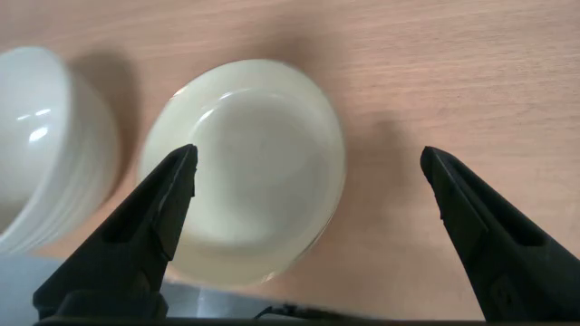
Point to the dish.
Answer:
(245, 167)

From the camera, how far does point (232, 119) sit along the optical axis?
20.9 centimetres

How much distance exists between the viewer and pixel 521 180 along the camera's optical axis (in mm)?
159

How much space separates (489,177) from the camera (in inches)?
6.46

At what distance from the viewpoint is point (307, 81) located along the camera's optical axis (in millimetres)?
192

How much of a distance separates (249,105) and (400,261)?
5.36 inches

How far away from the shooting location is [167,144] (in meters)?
0.209

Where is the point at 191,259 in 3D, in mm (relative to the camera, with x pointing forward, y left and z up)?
(182, 60, -59)

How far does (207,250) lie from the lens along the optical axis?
0.189m

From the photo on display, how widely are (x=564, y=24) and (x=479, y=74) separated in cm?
5.3

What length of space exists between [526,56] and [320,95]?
12.7 cm

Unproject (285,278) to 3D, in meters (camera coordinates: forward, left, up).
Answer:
(0.181, 0.003, -0.070)

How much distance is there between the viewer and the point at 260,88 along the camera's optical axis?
0.204 metres

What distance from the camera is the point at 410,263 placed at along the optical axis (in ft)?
0.525

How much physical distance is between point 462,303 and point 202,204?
0.160 metres
